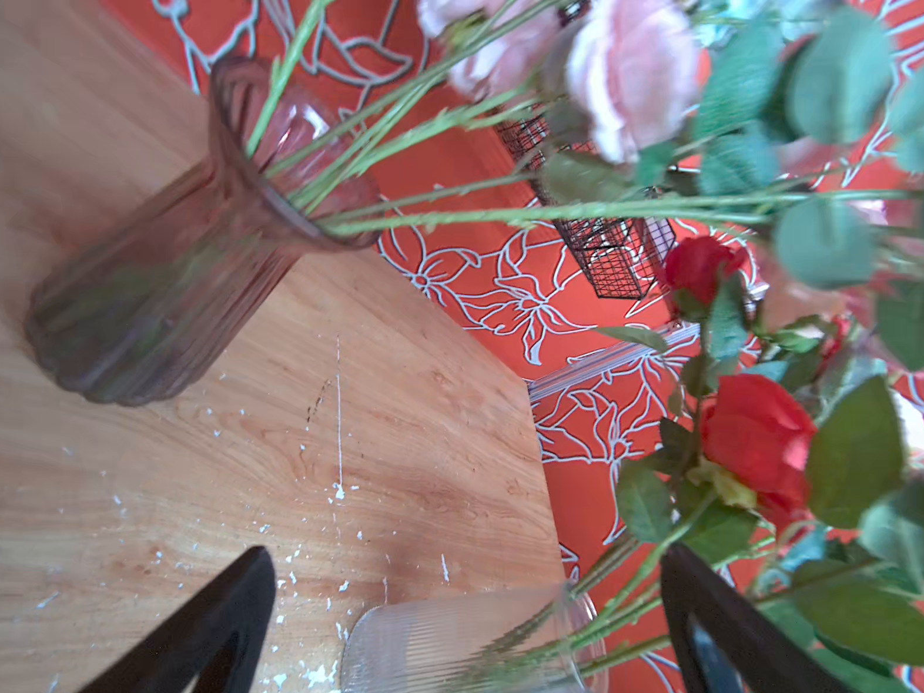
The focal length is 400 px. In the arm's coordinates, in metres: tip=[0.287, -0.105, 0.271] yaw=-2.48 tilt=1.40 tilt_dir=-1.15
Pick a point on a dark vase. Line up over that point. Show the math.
Dark vase: pixel (136, 314)
Going straight down, the gripper lands at: (33, 690)
Offset right in the picture ≈ -0.073 m, ignoring height (the point only appears right of the landing spot because of the viewpoint)
Offset up in the picture ≈ 0.136 m
Picture right, in the arm's axes = (cos(yaw), sin(yaw)) = (cos(-2.48), sin(-2.48)) = (-0.789, -0.614)
Picture up, in the arm's axes = (-sin(yaw), cos(yaw)) = (0.614, -0.789)
Move = offset right × picture right + offset up × picture up = -0.073 × (-0.789, -0.614) + 0.136 × (0.614, -0.789) = (0.141, -0.062) m
Target = tip + move = (0.287, -0.105) + (0.141, -0.062) = (0.428, -0.167) m
Distance to move = √(0.141² + (-0.062)²) = 0.154 m
Lined up to begin with (within 0.02 m)? 0.154 ≥ 0.02, so no
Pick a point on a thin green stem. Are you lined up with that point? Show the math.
Thin green stem: pixel (273, 104)
Going straight down, the gripper lands at: (33, 690)
Offset right in the picture ≈ -0.092 m, ignoring height (the point only appears right of the landing spot because of the viewpoint)
Offset up in the picture ≈ 0.188 m
Picture right, in the arm's axes = (cos(yaw), sin(yaw)) = (cos(-2.48), sin(-2.48)) = (-0.789, -0.614)
Picture up, in the arm's axes = (-sin(yaw), cos(yaw)) = (0.614, -0.789)
Move = offset right × picture right + offset up × picture up = -0.092 × (-0.789, -0.614) + 0.188 × (0.614, -0.789) = (0.188, -0.092) m
Target = tip + move = (0.287, -0.105) + (0.188, -0.092) = (0.475, -0.197) m
Distance to move = √(0.188² + (-0.092)²) = 0.209 m
Lined up (within 0.02 m)? 0.209 ≥ 0.02, so no
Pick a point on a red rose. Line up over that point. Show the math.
Red rose: pixel (759, 429)
Going straight down, the gripper lands at: (33, 690)
Offset right in the picture ≈ 0.167 m
Offset up in the picture ≈ 0.094 m
Picture right, in the arm's axes = (cos(yaw), sin(yaw)) = (cos(-2.48), sin(-2.48)) = (-0.789, -0.614)
Picture up, in the arm's axes = (-sin(yaw), cos(yaw)) = (0.614, -0.789)
Move = offset right × picture right + offset up × picture up = 0.167 × (-0.789, -0.614) + 0.094 × (0.614, -0.789) = (-0.074, -0.177) m
Target = tip + move = (0.287, -0.105) + (-0.074, -0.177) = (0.213, -0.282) m
Distance to move = √((-0.074)² + (-0.177)²) = 0.192 m
Lined up to begin with (within 0.02 m)? 0.192 ≥ 0.02, so no
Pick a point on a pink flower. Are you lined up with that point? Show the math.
Pink flower: pixel (633, 57)
Going straight down, the gripper lands at: (33, 690)
Offset right in the picture ≈ -0.014 m, ignoring height (the point only appears right of the landing spot because of the viewpoint)
Offset up in the picture ≈ 0.161 m
Picture right, in the arm's axes = (cos(yaw), sin(yaw)) = (cos(-2.48), sin(-2.48)) = (-0.789, -0.614)
Picture up, in the arm's axes = (-sin(yaw), cos(yaw)) = (0.614, -0.789)
Move = offset right × picture right + offset up × picture up = -0.014 × (-0.789, -0.614) + 0.161 × (0.614, -0.789) = (0.110, -0.118) m
Target = tip + move = (0.287, -0.105) + (0.110, -0.118) = (0.397, -0.223) m
Distance to move = √(0.110² + (-0.118)²) = 0.161 m
Lined up (within 0.02 m)? 0.161 ≥ 0.02, so no
